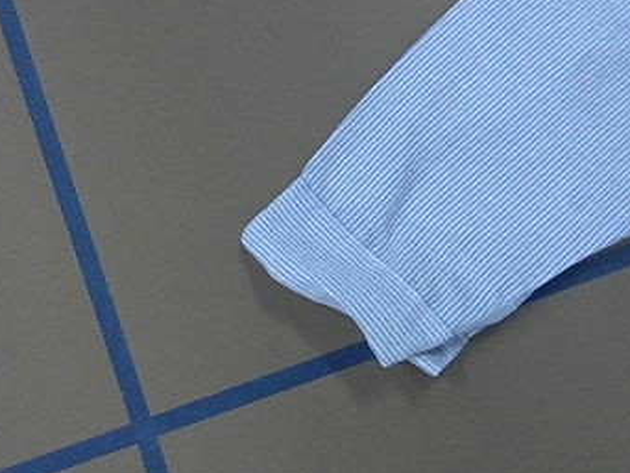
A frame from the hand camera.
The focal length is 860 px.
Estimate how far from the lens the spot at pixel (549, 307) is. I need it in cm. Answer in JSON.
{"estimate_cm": 42.7}
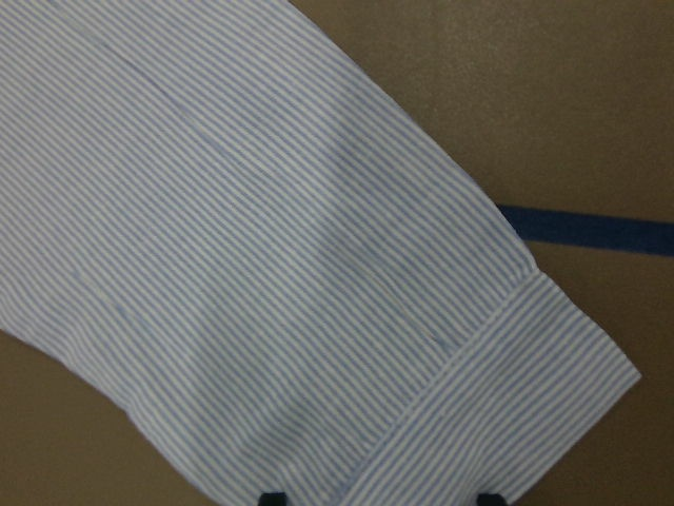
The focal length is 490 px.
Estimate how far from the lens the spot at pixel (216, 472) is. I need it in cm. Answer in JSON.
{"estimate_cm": 15.4}
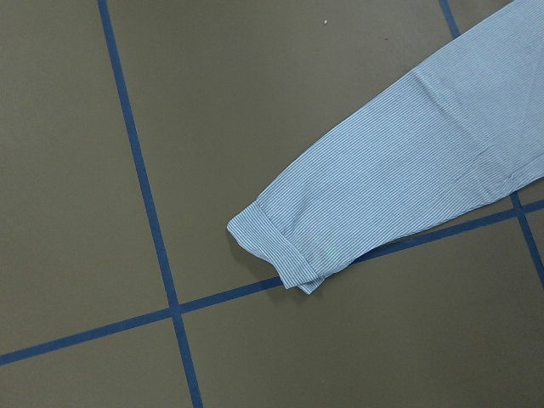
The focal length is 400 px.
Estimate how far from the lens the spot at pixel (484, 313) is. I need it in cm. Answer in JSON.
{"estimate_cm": 43.5}
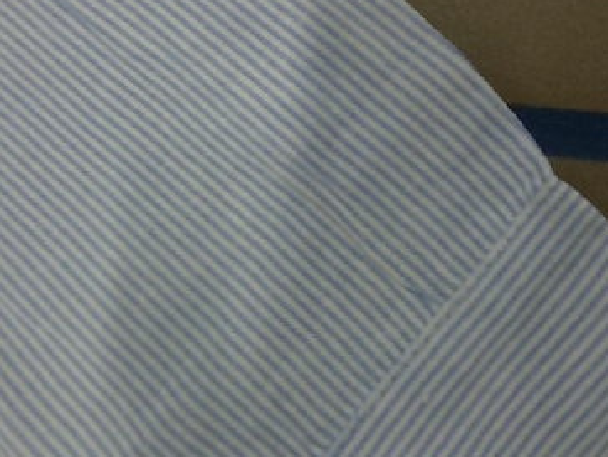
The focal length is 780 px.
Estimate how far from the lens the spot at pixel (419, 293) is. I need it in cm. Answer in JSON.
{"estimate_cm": 16.1}
